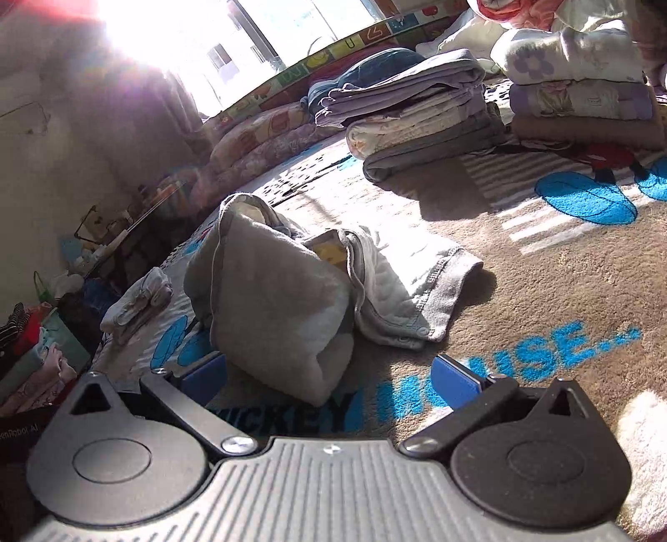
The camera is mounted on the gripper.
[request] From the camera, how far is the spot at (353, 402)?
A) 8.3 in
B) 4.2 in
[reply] A) 8.3 in
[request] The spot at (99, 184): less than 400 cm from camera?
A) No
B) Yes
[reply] B) Yes
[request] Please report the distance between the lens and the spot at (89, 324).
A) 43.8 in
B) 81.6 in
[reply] A) 43.8 in
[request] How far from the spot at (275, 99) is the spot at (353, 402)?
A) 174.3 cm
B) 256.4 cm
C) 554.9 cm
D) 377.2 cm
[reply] A) 174.3 cm
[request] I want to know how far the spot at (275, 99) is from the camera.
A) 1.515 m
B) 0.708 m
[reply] A) 1.515 m
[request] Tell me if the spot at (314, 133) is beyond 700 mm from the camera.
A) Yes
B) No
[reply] A) Yes
